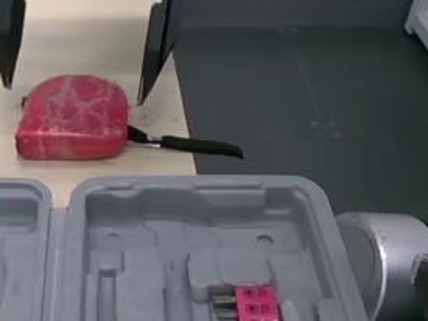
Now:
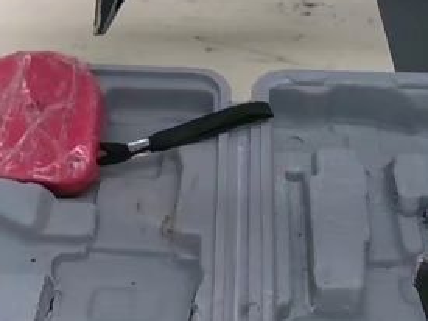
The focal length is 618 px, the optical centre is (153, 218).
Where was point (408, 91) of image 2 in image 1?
[203, 191]
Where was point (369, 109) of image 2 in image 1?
[173, 208]
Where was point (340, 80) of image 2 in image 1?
[146, 184]
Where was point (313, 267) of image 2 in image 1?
out of view
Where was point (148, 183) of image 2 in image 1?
out of view
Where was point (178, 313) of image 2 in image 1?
out of view
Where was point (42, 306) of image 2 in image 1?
out of view
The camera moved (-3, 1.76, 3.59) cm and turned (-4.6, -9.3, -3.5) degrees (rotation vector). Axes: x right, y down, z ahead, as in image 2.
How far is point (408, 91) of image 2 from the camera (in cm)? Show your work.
In image 1: (203, 191)
Lens distortion: small
Corrected for the turn = (203, 191) rotated by (4.6, 9.3, 3.5) degrees = (310, 146)
Disparity in x = 310 - 408 = -98 px
Pixels from centre = 310 - 153 = 157 px
Depth = (focal length * move right - pixels from centre * move ahead) / disparity = (618 * (-3) - 157 * 3.59) / (-98) = (-1854 - 563.63) / (-98) = -2417.63 / (-98) = 24.7 cm
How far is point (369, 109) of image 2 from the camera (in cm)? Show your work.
In image 1: (173, 208)
Lens distortion: small
Corrected for the turn = (173, 208) rotated by (4.6, 9.3, 3.5) degrees = (277, 162)
Disparity in x = 277 - 369 = -92 px
Pixels from centre = 277 - 153 = 124 px
Depth = (focal length * move right - pixels from centre * move ahead) / disparity = (618 * (-3) - 124 * 3.59) / (-92) = (-1854 - 445.16) / (-92) = -2299.16 / (-92) = 25.0 cm
